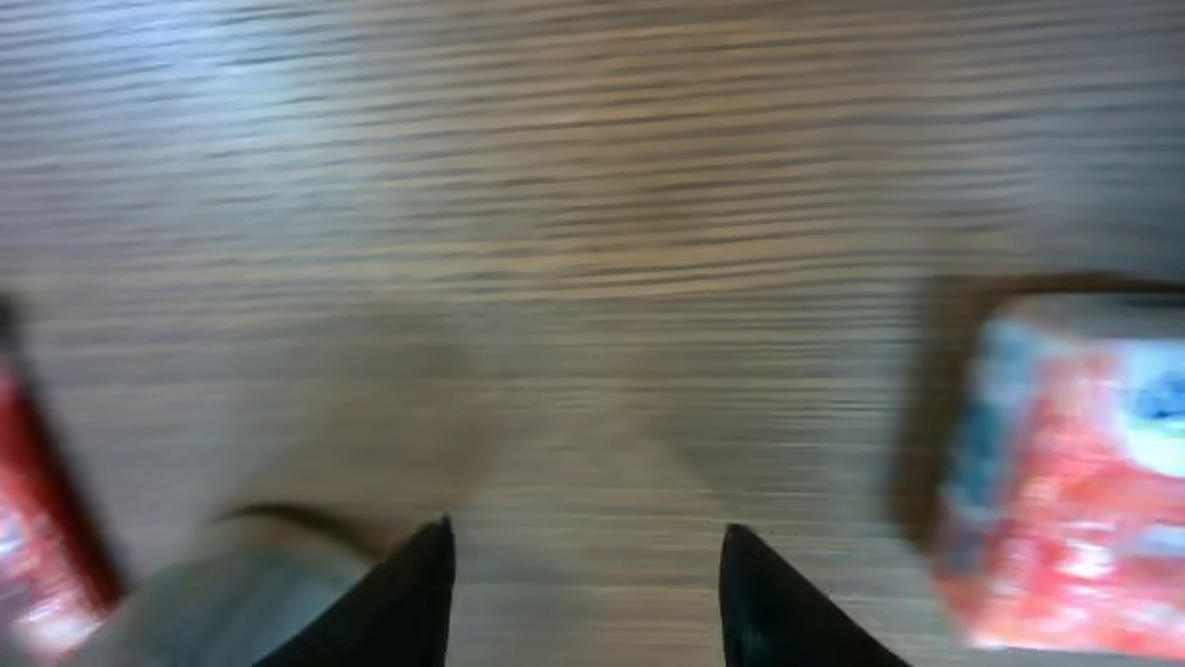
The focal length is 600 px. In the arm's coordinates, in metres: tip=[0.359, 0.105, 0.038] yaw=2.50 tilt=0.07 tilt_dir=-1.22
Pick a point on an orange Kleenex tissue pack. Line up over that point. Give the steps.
Orange Kleenex tissue pack: pixel (1060, 553)
Spot straight below the gripper: (599, 402)
Offset right in the picture: about 0.090 m
Offset up in the picture: about -0.014 m
Picture right, in the arm's axes = (cos(yaw), sin(yaw)) = (cos(2.50), sin(2.50)) = (-0.801, 0.598)
Picture up, in the arm's axes = (-sin(yaw), cos(yaw)) = (-0.598, -0.801)
Move = offset right * picture right + offset up * picture up = 0.090 * (-0.801, 0.598) + (-0.014) * (-0.598, -0.801) = (-0.064, 0.065) m
Goal = tip + move = (0.359, 0.105) + (-0.064, 0.065) = (0.295, 0.170) m
Length of the move = sqrt((-0.064)^2 + 0.065^2) = 0.091 m
Lined up before moving (within 0.02 m)? 0.091 >= 0.02, so no
